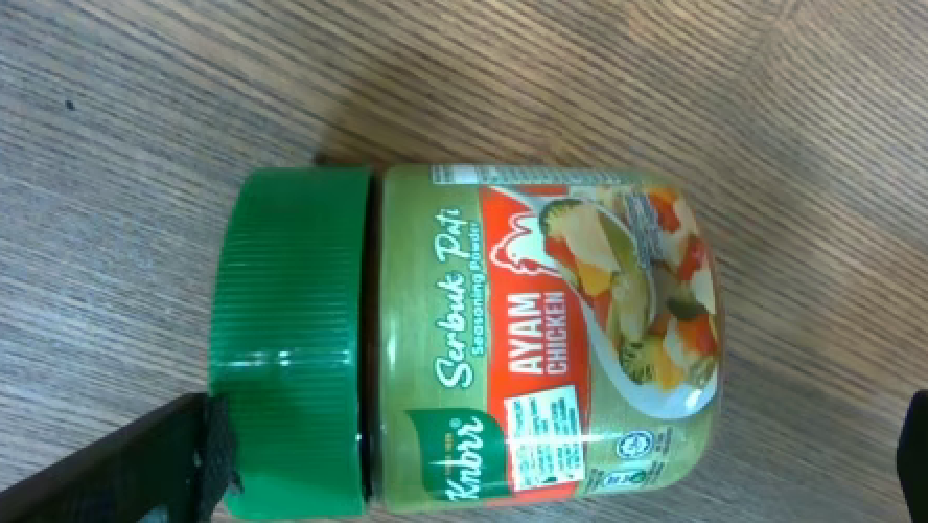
- Pick the larger one by real-world size: the jar or the printed white label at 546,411.
= jar
- How must the jar at 467,333 translate in the camera frame (left/right, up/down, forward/back) to arrive where the printed white label at 546,411 is? In millimetres, please.
= right: 13 / down: 14 / forward: 3
